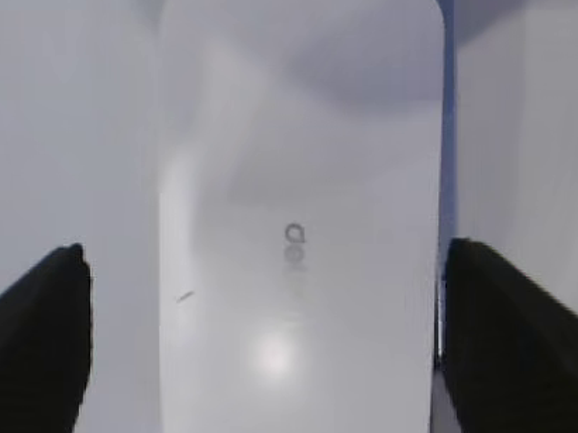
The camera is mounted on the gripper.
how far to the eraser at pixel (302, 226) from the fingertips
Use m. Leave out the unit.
0.030

